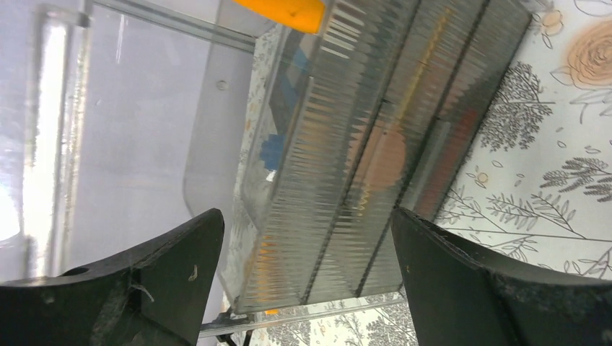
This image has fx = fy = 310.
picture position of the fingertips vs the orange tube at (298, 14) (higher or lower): Lower.
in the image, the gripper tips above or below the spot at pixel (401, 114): Below.
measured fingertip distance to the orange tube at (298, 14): 0.114 m.
